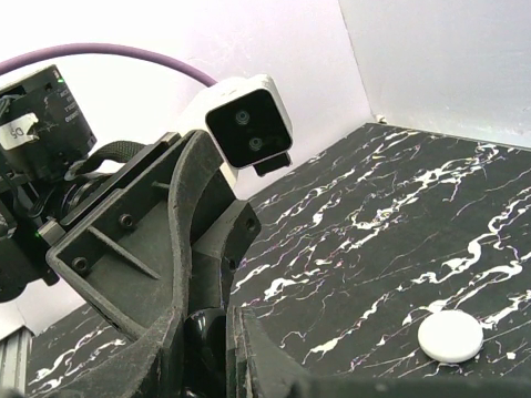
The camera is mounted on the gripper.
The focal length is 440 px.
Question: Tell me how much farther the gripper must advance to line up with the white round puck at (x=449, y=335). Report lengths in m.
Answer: ~0.098 meters

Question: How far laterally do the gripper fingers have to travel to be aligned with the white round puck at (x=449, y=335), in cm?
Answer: right 19.2 centimeters

